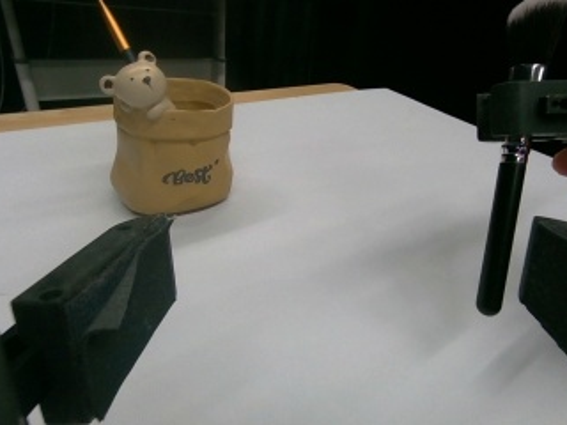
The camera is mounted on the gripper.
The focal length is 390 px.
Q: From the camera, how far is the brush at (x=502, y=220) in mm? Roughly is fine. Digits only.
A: 171
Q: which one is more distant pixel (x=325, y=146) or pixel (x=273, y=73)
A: pixel (x=273, y=73)
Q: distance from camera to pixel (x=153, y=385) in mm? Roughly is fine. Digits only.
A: 173
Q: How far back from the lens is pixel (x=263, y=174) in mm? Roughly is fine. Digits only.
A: 345
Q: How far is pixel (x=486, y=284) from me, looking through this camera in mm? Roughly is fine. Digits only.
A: 177
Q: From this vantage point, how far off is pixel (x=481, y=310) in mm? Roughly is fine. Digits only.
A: 180
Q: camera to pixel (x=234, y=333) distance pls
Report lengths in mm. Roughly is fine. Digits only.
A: 201
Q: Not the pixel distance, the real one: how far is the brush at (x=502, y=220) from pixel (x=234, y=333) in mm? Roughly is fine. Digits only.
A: 142
